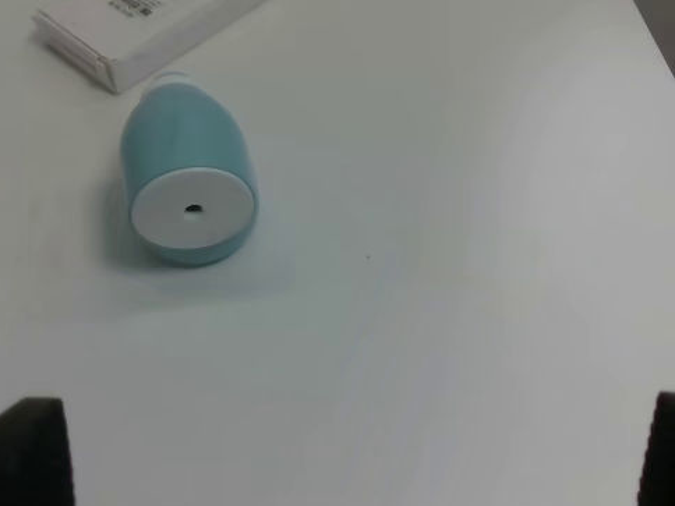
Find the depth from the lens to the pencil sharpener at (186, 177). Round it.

about 38 centimeters

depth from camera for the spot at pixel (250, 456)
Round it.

about 39 centimeters

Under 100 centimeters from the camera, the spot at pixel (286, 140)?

yes

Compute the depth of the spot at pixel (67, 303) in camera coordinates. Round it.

about 44 centimeters

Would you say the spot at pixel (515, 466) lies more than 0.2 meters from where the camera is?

yes

